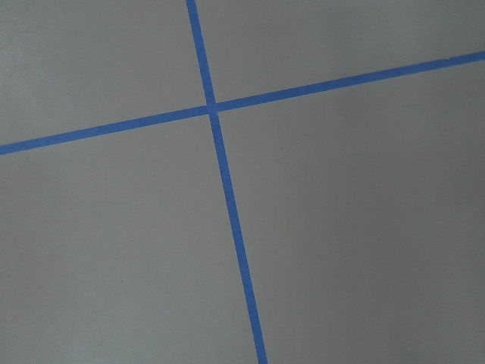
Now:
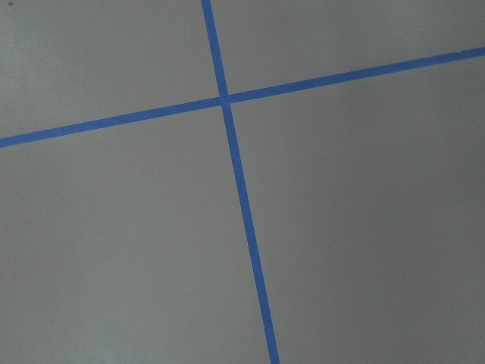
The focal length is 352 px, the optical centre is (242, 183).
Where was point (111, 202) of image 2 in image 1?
[98, 212]
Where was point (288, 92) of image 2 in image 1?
[276, 100]
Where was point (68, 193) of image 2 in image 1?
[54, 204]
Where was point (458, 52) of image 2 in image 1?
[447, 58]
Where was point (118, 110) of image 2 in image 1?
[104, 119]
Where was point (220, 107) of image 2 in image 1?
[207, 115]
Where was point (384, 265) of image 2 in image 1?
[374, 272]
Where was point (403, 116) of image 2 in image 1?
[392, 123]
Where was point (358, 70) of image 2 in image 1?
[347, 77]
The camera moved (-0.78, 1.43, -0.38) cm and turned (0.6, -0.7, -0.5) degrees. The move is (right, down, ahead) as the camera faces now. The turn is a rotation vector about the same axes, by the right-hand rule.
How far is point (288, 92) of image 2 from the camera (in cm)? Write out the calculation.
Match in image 1: (276, 100)
Lens distortion: small
With the camera's turn undone = (276, 100) rotated by (-0.6, 0.7, 0.5) degrees = (281, 104)
Shift in y = 104 - 92 = 12 px
Pixels from centre = 104 - 183 = -79 px
Depth = (focal length * move down - pixels from centre * move ahead) / shift = (352 * 1.43 - (-79) * (-0.38)) / 12 = (503.36 - 30.02) / 12 = 473.34 / 12 = 39.4 cm
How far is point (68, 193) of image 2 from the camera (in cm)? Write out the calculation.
Match in image 1: (54, 204)
Lens distortion: small
With the camera's turn undone = (54, 204) rotated by (-0.6, 0.7, 0.5) degrees = (59, 206)
Shift in y = 206 - 193 = 13 px
Pixels from centre = 206 - 183 = 23 px
Depth = (focal length * move down - pixels from centre * move ahead) / shift = (352 * 1.43 - 23 * (-0.38)) / 13 = (503.36 - (-8.74)) / 13 = 512.1 / 13 = 39.4 cm
